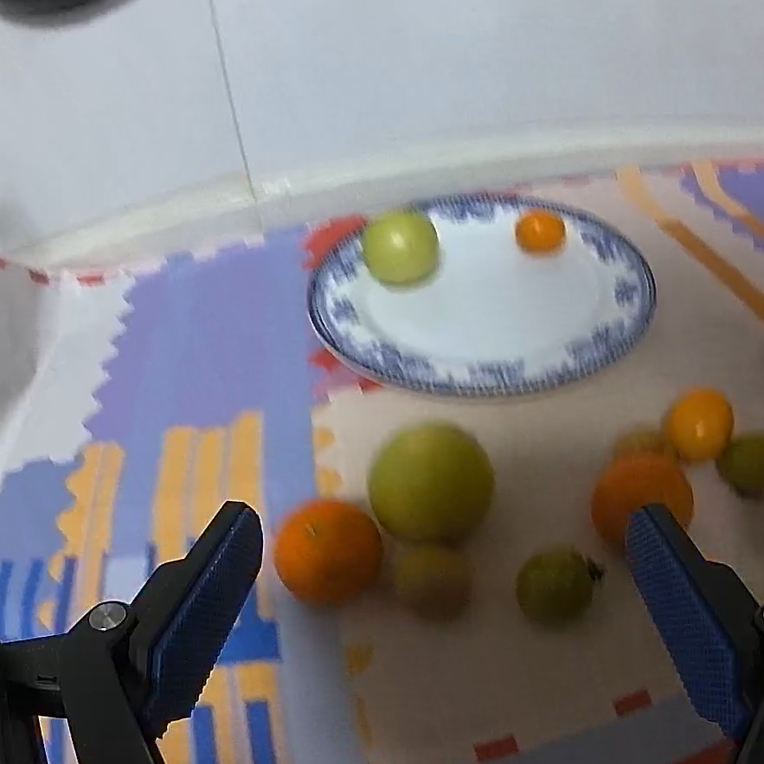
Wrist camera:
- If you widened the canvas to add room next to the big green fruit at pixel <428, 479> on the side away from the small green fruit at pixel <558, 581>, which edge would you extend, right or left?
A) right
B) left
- B) left
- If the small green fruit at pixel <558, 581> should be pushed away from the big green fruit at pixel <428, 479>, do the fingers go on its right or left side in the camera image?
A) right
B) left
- B) left
